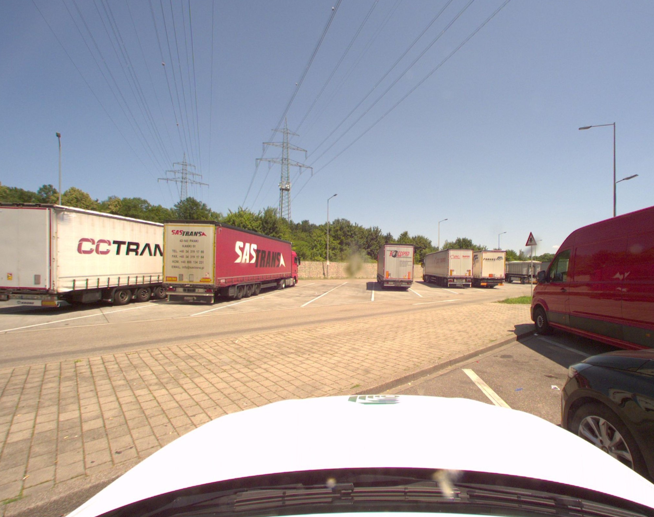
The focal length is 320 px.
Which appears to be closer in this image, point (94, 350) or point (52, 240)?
point (94, 350)

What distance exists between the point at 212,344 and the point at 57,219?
1031 centimetres

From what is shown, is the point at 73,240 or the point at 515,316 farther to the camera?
the point at 73,240

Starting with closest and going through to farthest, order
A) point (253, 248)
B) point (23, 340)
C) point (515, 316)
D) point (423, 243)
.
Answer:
1. point (23, 340)
2. point (515, 316)
3. point (253, 248)
4. point (423, 243)

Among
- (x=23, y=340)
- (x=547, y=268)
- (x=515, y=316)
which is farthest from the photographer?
(x=515, y=316)

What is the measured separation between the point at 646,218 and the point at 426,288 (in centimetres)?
2735

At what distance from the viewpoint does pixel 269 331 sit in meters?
8.63

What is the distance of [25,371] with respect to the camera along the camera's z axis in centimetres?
512

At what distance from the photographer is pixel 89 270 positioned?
46.7 feet

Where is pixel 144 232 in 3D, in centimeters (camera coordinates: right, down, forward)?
(-891, -122, 1727)

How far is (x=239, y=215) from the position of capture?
46496 millimetres

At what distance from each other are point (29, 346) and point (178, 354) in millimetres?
4303

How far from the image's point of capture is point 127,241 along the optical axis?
1620 centimetres

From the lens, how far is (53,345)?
304 inches

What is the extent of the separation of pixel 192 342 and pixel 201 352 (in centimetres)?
90

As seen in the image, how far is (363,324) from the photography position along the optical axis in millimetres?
8753

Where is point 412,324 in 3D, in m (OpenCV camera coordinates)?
(2.43, 1.81, 8.52)

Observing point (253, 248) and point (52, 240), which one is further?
point (253, 248)

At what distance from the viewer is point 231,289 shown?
58.1 ft

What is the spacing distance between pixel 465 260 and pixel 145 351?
29.7 metres

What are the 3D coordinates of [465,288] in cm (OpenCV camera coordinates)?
(1409, 301, 3013)

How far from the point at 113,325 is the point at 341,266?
41.4 meters

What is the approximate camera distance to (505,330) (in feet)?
24.4
